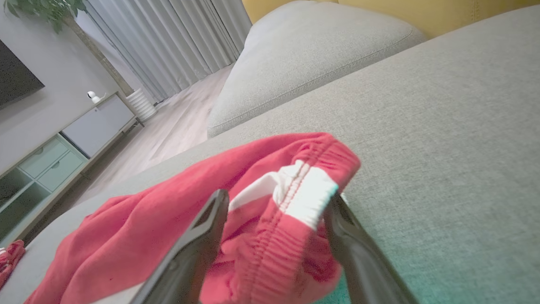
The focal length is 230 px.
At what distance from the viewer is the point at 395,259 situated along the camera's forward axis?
0.377 ft

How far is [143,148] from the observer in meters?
2.138

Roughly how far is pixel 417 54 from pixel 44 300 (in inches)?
17.67

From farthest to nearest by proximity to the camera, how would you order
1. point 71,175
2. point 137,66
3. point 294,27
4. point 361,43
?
1. point 137,66
2. point 71,175
3. point 294,27
4. point 361,43

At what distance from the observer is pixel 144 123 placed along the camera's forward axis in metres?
3.064

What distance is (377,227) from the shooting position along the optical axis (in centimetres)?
13.3

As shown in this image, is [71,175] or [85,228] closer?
[85,228]

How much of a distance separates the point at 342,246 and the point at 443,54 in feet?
0.953

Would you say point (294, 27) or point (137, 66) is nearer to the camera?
point (294, 27)

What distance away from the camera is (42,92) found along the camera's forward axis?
2257mm

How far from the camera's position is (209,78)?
11.421 feet

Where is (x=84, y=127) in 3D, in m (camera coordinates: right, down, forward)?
(-1.732, -0.229, 2.178)

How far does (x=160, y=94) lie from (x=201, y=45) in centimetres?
105.9

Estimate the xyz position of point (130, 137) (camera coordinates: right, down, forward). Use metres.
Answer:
(-1.675, -0.166, 2.811)

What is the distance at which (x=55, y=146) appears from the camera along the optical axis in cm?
187.8

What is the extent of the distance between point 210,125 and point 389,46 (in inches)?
17.27

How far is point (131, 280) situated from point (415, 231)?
0.175 meters

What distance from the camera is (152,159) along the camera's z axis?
1778mm

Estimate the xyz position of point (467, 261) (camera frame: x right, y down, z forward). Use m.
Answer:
(0.094, 0.052, 0.101)

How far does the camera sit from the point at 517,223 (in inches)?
4.09

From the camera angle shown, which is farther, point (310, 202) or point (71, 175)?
point (71, 175)

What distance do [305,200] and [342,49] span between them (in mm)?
520

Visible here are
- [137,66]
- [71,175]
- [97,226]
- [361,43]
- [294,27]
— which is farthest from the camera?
[137,66]
